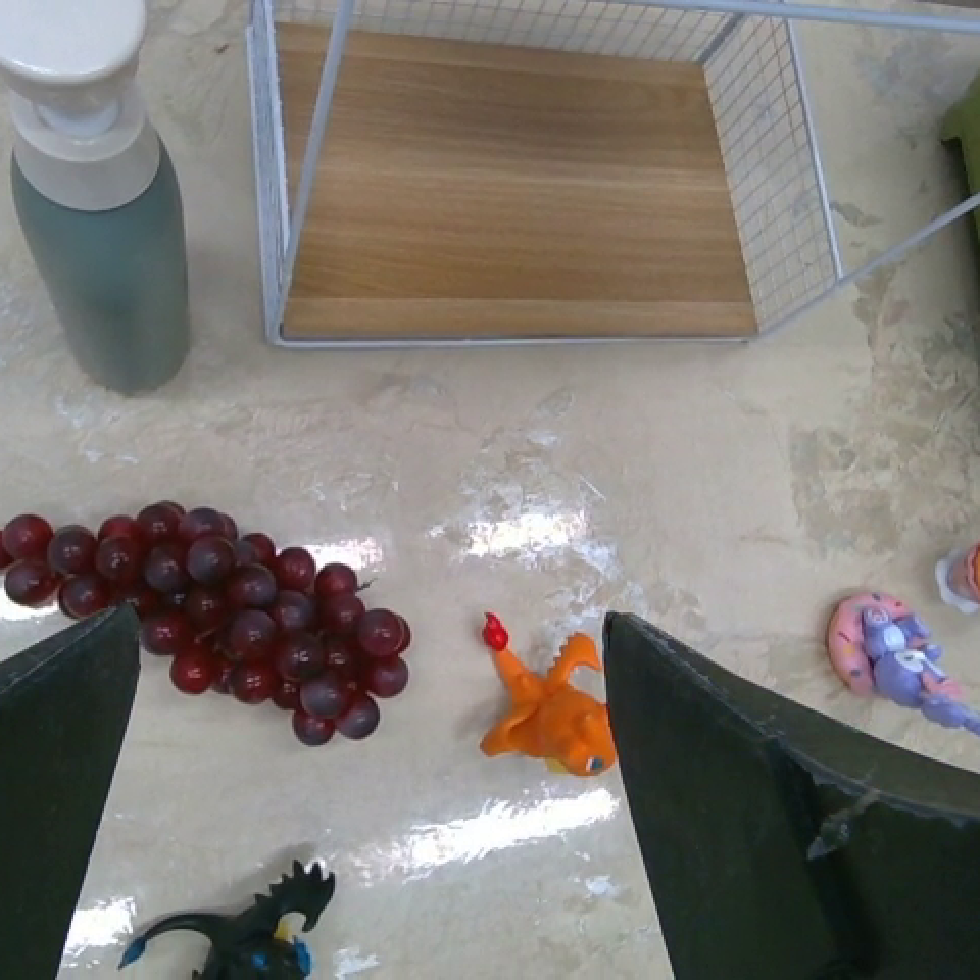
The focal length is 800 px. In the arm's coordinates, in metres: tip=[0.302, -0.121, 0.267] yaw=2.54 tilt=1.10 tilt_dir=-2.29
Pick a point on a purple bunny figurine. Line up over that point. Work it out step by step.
Purple bunny figurine: at (903, 658)
Spot straight below the gripper: (282, 664)
Error right in the picture ≈ 0.339 m
Error up in the picture ≈ 0.007 m
Picture right, in the arm's axes = (cos(yaw), sin(yaw)) = (cos(2.54), sin(2.54)) = (-0.824, 0.566)
Picture up, in the arm's axes = (-sin(yaw), cos(yaw)) = (-0.566, -0.824)
Move = error right × picture right + error up × picture up = 0.339 × (-0.824, 0.566) + 0.007 × (-0.566, -0.824) = (-0.283, 0.186) m
Target = tip + move = (0.302, -0.121) + (-0.283, 0.186) = (0.019, 0.065) m
Distance to move = √((-0.283)² + 0.186²) = 0.339 m
Lined up before moving (within 0.02 m)? 0.339 ≥ 0.02, so no
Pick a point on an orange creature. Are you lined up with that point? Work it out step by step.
Orange creature: at (554, 723)
Spot straight below the gripper: (282, 664)
Error right in the picture ≈ 0.130 m
Error up in the picture ≈ -0.025 m
Picture right, in the arm's axes = (cos(yaw), sin(yaw)) = (cos(2.54), sin(2.54)) = (-0.824, 0.566)
Picture up, in the arm's axes = (-sin(yaw), cos(yaw)) = (-0.566, -0.824)
Move = error right × picture right + error up × picture up = 0.130 × (-0.824, 0.566) + (-0.025) × (-0.566, -0.824) = (-0.093, 0.094) m
Target = tip + move = (0.302, -0.121) + (-0.093, 0.094) = (0.209, -0.027) m
Distance to move = √((-0.093)² + 0.094²) = 0.132 m
Lined up (within 0.02 m)? 0.132 ≥ 0.02, so no
